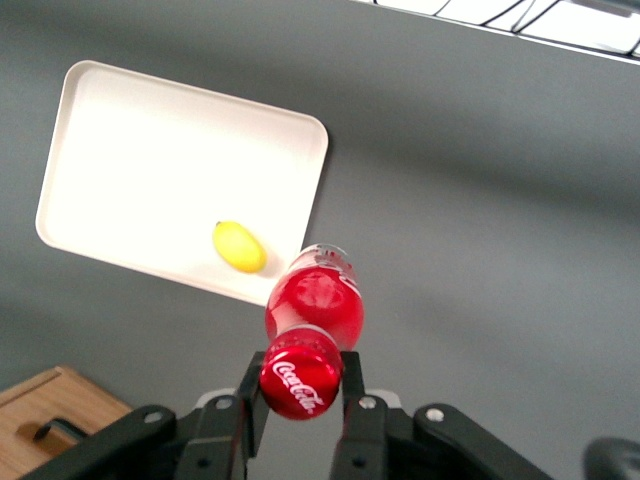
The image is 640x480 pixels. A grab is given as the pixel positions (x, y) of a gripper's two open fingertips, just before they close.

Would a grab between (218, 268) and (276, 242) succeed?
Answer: Yes

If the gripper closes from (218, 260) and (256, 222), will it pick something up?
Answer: Yes

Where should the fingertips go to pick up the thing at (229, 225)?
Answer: [[223, 267], [260, 224]]

